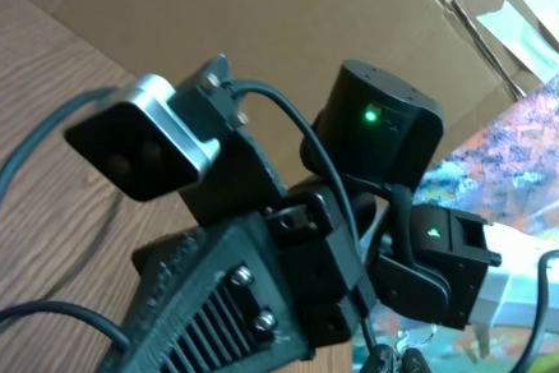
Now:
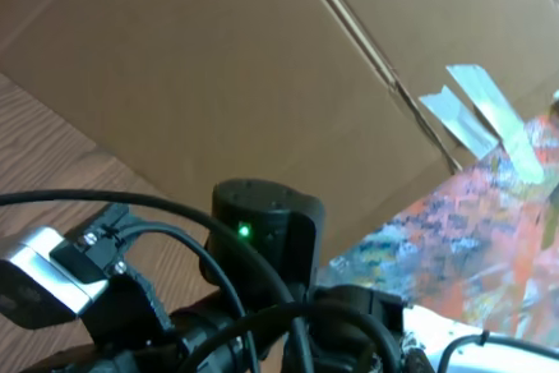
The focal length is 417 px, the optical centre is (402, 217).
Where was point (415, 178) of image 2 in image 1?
[474, 108]
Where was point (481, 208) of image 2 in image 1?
[546, 138]
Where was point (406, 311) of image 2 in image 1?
[486, 227]
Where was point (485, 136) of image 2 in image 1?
[551, 55]
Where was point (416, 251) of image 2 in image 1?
[477, 187]
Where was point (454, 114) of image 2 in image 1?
[517, 32]
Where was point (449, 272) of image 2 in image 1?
[511, 208]
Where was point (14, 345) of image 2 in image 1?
[111, 280]
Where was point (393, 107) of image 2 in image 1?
[449, 30]
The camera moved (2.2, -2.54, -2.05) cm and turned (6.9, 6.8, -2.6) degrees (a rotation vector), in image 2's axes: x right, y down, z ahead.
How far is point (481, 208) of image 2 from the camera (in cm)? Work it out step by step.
In image 1: (546, 138)
Lens distortion: small
Corrected for the turn = (546, 138) rotated by (-6.9, -6.8, 2.6) degrees = (493, 196)
Parallax in x = 493 − 481 = 12 px
Pixels from centre = 493 − 402 = 91 px
Depth = (focal length × move right − pixels from centre × move ahead) / parallax = (417 × 2.2 − 91 × (-2.05)) / 12 = (917.4 − (-186.55)) / 12 = 1103.95 / 12 = 92.0 cm
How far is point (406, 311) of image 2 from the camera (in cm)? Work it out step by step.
In image 1: (486, 227)
Lens distortion: small
Corrected for the turn = (486, 227) rotated by (-6.9, -6.8, 2.6) degrees = (434, 280)
Parallax in y = 280 − 311 = -31 px
Pixels from centre = 280 − 217 = 63 px
Depth = (focal length × move down − pixels from centre × move ahead) / parallax = (417 × (-2.54) − 63 × (-2.05)) / (-31) = (-1059.18 − (-129.15)) / (-31) = -930.03 / (-31) = 30.0 cm
